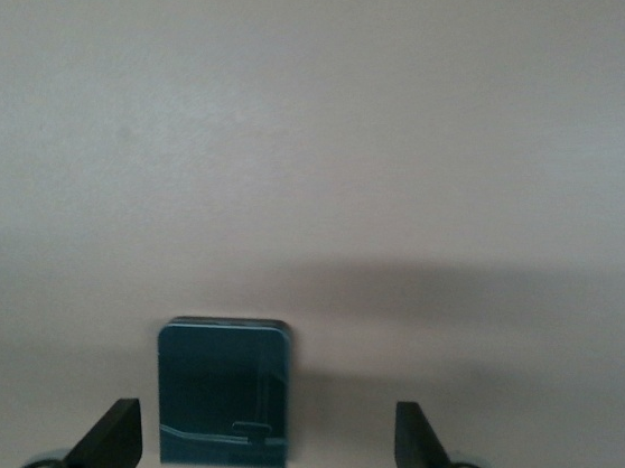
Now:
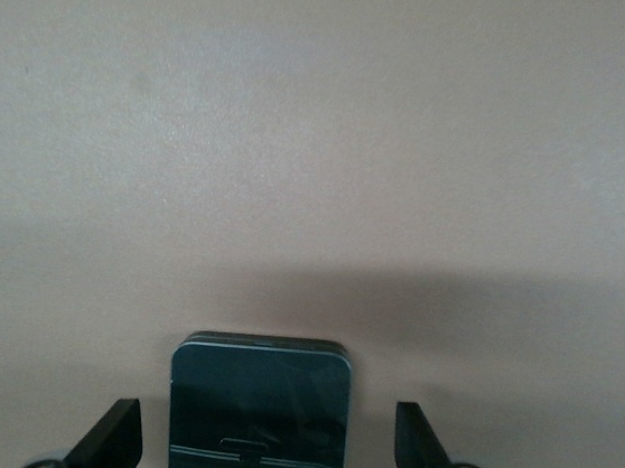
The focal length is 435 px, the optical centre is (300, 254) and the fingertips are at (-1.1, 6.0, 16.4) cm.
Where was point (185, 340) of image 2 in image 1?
[168, 323]
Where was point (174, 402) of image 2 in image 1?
[161, 369]
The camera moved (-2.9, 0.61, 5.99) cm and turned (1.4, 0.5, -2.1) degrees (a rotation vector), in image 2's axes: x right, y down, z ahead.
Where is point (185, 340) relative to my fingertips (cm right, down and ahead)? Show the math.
Match in image 1: (168, 323)
Lens distortion: small
Corrected for the turn = (168, 323) rotated by (-1.4, -0.5, 2.1) degrees = (161, 329)
Parallax in x = 161 - 185 = -24 px
Pixels from centre = 161 - 300 = -139 px
Depth = (focal length * move right - pixels from centre * move ahead) / parallax = (435 * (-2.9) - (-139) * 5.99) / (-24) = (-1261.5 - (-832.61)) / (-24) = -428.89 / (-24) = 17.9 cm
Right of the camera = (x - centre x) * depth / focal length = (185 - 300) * 17.9 / 435 = -4.7 cm
Down from the camera = (y - centre y) * depth / focal length = (340 - 254) * 17.9 / 435 = 3.5 cm
From the fingertips = (right, down, depth) - fingertips = (-4.7, 3.5, 17.9) - (-1.1, 6.0, 16.4) = (-3.6, -2.5, 1.5) cm
Between the fingers? no
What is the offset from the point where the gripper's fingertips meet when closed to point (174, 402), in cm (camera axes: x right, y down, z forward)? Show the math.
Match in image 1: (161, 369)
Lens distortion: small
Corrected for the turn = (161, 369) rotated by (-1.4, -0.5, 2.1) degrees = (151, 375)
Parallax in y = 375 - 402 = -27 px
Pixels from centre = 375 - 254 = 121 px
Depth = (focal length * move down - pixels from centre * move ahead) / parallax = (435 * 0.61 - 121 * 5.99) / (-27) = (265.35 - 724.79) / (-27) = -459.44 / (-27) = 17.0 cm
Right of the camera = (x - centre x) * depth / focal length = (174 - 300) * 17.0 / 435 = -4.9 cm
Down from the camera = (y - centre y) * depth / focal length = (402 - 254) * 17.0 / 435 = 5.8 cm
From the fingertips = (right, down, depth) - fingertips = (-4.9, 5.8, 17.0) - (-1.1, 6.0, 16.4) = (-3.8, -0.2, 0.6) cm
Between the fingers? maybe
